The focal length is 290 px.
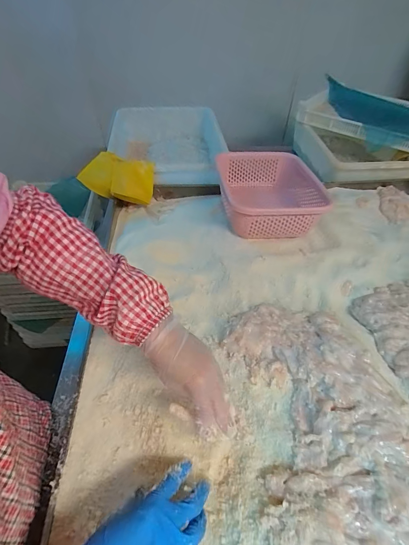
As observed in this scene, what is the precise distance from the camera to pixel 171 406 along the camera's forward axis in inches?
15.04

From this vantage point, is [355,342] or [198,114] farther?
[198,114]

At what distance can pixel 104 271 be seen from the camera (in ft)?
1.17

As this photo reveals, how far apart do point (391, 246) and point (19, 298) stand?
120.4cm

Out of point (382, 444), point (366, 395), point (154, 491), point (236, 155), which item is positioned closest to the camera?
point (154, 491)

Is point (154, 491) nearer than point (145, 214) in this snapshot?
Yes

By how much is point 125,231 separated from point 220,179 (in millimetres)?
293

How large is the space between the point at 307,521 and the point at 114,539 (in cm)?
21.3

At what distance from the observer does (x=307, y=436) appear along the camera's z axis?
1.331ft

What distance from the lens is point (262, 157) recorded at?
784 mm

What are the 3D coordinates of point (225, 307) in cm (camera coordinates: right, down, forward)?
(4.3, 7.2, 59.8)

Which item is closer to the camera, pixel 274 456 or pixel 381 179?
pixel 274 456

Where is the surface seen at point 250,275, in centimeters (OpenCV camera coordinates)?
(9.8, 0.7, 62.5)

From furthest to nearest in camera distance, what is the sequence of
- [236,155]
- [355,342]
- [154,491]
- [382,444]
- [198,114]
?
[198,114]
[236,155]
[355,342]
[382,444]
[154,491]

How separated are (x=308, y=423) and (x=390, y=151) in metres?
0.92

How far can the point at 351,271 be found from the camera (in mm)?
641

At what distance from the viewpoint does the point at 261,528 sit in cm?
33.7

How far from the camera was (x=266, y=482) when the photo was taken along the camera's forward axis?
0.38 m

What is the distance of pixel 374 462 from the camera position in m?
0.38

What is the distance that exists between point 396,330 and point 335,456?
0.27 m

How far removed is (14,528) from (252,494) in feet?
0.89

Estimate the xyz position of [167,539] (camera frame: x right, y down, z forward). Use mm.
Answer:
(-38, 274, 298)

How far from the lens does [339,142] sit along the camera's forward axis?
106.6cm
